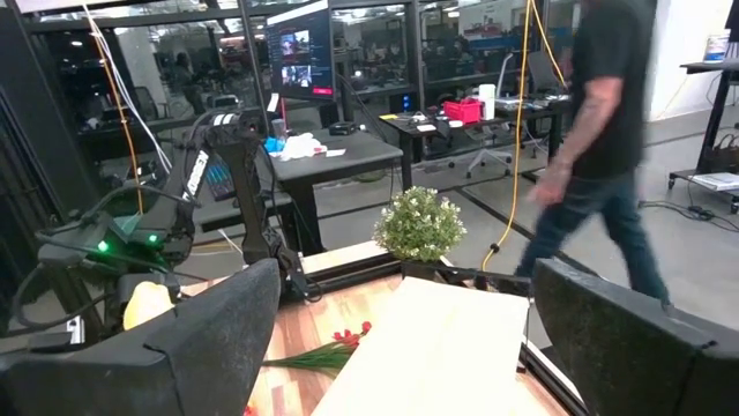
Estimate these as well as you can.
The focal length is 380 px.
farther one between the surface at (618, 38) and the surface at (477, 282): the surface at (618, 38)
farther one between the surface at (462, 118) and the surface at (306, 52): the surface at (462, 118)
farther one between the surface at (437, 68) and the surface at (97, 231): the surface at (437, 68)
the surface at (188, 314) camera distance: 0.071 meters
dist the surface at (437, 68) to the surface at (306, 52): 2.735 meters
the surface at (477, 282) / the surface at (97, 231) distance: 0.604 meters
